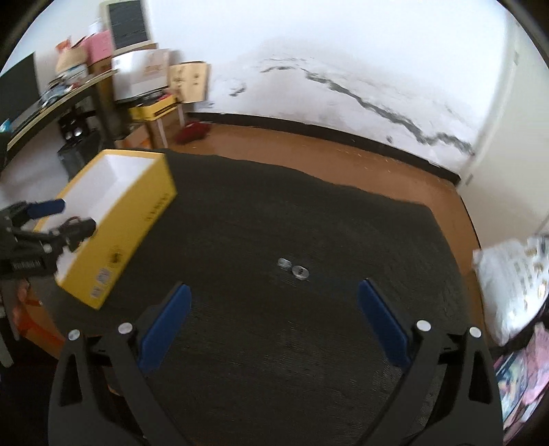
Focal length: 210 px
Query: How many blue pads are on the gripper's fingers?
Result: Two.
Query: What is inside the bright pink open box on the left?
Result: The open box is yellow, not pink.
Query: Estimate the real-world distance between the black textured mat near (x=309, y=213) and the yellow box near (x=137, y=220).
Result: about 335 mm
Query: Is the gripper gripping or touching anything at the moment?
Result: No, its fingers are open and nothing is held between them.
